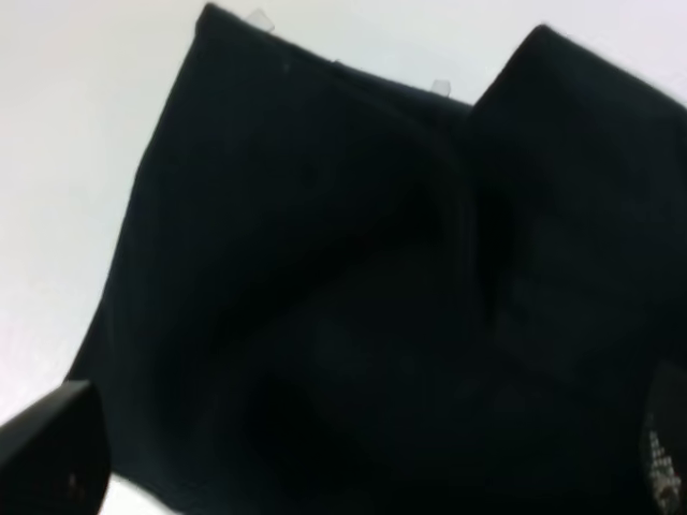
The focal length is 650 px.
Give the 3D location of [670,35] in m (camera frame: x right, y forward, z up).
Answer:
(0.131, 0.262, 0.087)

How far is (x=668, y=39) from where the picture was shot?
0.262 metres

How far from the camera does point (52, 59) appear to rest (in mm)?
288

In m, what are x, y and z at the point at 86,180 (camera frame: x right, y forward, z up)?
(-0.104, 0.267, 0.030)

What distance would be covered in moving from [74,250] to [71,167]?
37 millimetres

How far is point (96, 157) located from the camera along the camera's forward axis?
10.63 inches

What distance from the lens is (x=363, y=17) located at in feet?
0.919

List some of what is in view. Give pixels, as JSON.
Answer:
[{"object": "cloth", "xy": [344, 247]}]

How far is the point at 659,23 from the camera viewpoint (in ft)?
0.868

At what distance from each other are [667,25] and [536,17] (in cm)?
5.1

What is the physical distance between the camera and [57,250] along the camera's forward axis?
257mm

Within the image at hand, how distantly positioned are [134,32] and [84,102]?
0.124 ft

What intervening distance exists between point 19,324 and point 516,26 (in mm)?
229

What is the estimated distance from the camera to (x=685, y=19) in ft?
0.867

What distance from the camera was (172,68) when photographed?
0.911 feet
